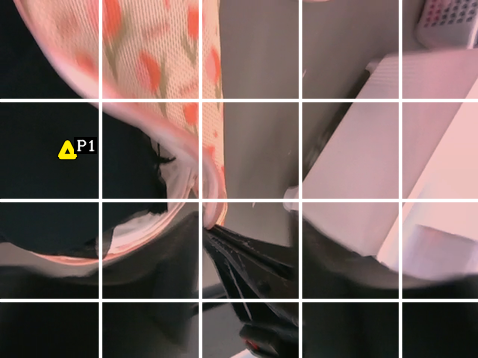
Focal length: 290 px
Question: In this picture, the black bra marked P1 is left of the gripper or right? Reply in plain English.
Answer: Should be left.

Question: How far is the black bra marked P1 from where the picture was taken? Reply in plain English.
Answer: 19.5cm.

